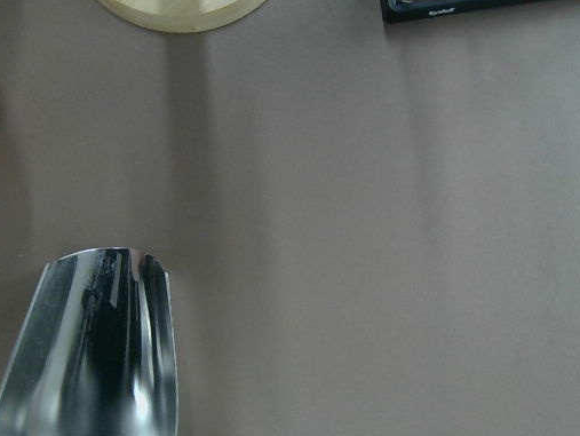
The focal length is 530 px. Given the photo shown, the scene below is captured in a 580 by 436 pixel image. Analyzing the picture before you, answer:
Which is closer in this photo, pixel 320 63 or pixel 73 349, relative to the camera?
pixel 73 349

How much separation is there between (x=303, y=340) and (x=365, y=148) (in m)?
0.123

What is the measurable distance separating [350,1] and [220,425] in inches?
10.71

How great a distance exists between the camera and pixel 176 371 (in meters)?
0.317

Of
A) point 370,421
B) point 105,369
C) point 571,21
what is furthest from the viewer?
point 571,21

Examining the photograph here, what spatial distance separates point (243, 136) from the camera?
32.8 centimetres

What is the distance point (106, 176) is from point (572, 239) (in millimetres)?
288

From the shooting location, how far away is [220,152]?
0.327m

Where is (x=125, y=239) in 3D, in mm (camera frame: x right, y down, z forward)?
(-100, 13, 322)

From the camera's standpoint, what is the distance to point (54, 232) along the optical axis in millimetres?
323

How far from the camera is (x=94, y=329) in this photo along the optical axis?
29.0 cm

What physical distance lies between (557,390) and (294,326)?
0.538ft

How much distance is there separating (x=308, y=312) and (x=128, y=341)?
104mm

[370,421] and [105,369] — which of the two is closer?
[105,369]

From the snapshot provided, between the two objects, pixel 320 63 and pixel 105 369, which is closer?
pixel 105 369

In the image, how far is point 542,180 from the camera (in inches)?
12.77

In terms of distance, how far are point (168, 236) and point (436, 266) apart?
0.164 m

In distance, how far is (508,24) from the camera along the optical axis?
0.333 m

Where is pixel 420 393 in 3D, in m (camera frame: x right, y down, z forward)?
(0.079, 0.105, 0.314)

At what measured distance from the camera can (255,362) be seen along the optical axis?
31.6 centimetres

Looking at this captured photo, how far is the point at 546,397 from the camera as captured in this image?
0.313 m

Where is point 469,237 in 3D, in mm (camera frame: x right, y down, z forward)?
(110, 12, 322)

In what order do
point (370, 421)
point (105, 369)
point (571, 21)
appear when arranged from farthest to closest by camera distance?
point (571, 21)
point (370, 421)
point (105, 369)
